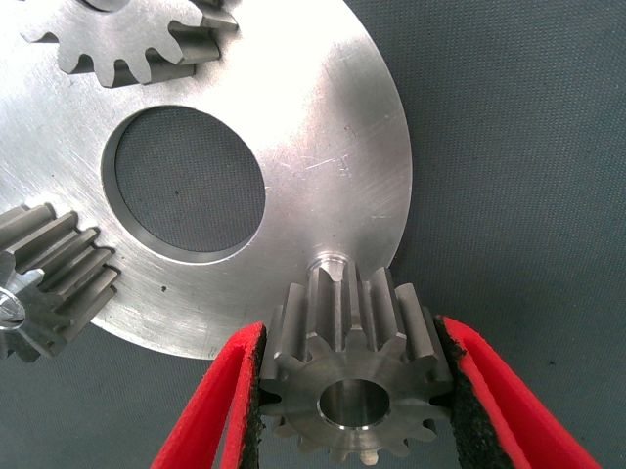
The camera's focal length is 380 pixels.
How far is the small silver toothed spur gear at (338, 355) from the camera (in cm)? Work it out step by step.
True size ≈ 4.0 cm
Endpoints: (267, 341), (451, 378)
Apparent size = √((451 - 267)² + (378 - 341)²) = 188 px
Distance = focal length × true size / apparent size = 380 × 4.0 / 188 = 8.1 cm
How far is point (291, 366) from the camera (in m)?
0.077
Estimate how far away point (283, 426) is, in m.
0.084
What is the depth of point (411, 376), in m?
0.076
